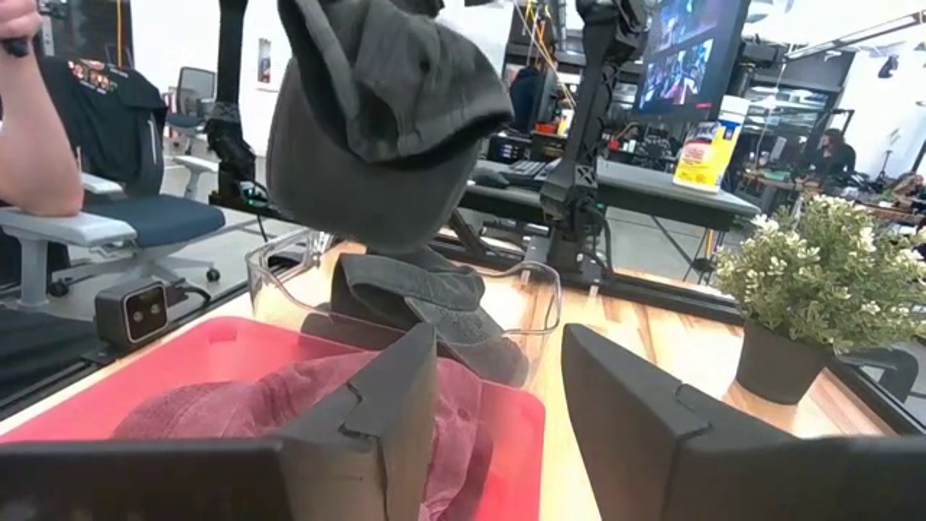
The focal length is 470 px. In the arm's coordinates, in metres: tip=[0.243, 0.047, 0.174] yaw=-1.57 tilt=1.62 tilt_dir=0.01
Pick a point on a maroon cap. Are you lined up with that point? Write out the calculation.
Maroon cap: at (233, 410)
Where the gripper would land if lowered vertically: below the image
Error right in the image: about -0.117 m
Error up in the image: about 0.127 m
Image right, in the arm's axes = (cos(yaw), sin(yaw)) = (cos(-1.57), sin(-1.57)) = (0.001, -1.000)
Image up, in the arm's axes = (-sin(yaw), cos(yaw)) = (1.000, 0.001)
Move = error right * image right + error up * image up = -0.117 * (0.001, -1.000) + 0.127 * (1.000, 0.001) = (0.127, 0.117) m
Goal = tip + move = (0.243, 0.047) + (0.127, 0.117) = (0.370, 0.164) m
Length of the move = sqrt(0.127^2 + 0.117^2) = 0.173 m
Lined up (within 0.02 m)? 0.173 >= 0.02, so no
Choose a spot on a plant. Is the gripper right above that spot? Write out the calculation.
Plant: at (825, 277)
Where the gripper would land if lowered vertically: below the image
Error right in the image: about 0.333 m
Error up in the image: about 0.301 m
Image right, in the arm's axes = (cos(yaw), sin(yaw)) = (cos(-1.57), sin(-1.57)) = (0.001, -1.000)
Image up, in the arm's axes = (-sin(yaw), cos(yaw)) = (1.000, 0.001)
Move = error right * image right + error up * image up = 0.333 * (0.001, -1.000) + 0.301 * (1.000, 0.001) = (0.301, -0.333) m
Goal = tip + move = (0.243, 0.047) + (0.301, -0.333) = (0.544, -0.286) m
Length of the move = sqrt(0.301^2 + (-0.333)^2) = 0.449 m
Lined up (within 0.02 m)? 0.449 >= 0.02, so no
